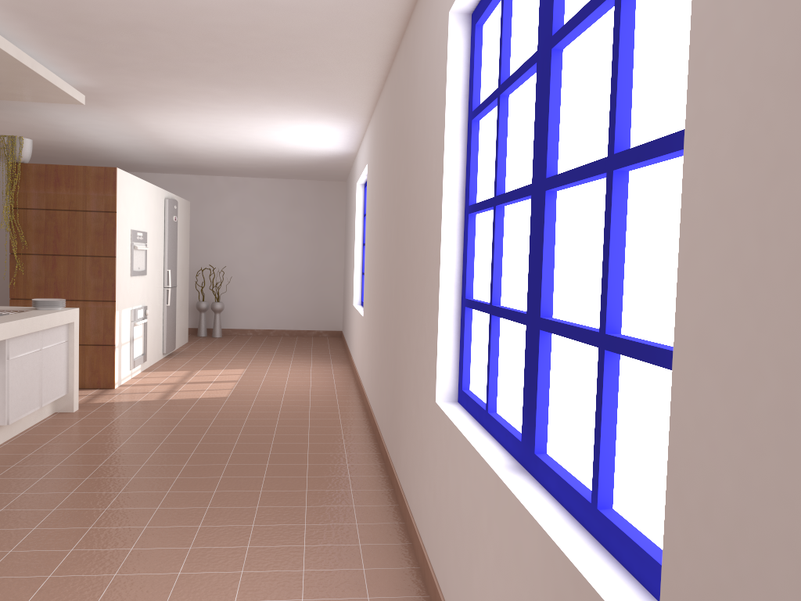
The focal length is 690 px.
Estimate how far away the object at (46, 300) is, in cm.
519.8
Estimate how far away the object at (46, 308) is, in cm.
520.1
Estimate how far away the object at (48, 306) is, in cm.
520.0
